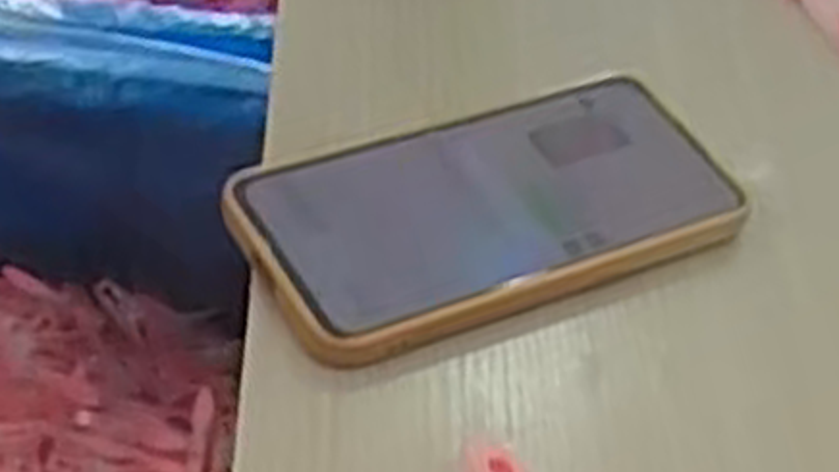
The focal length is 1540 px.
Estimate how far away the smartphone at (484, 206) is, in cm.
48.0
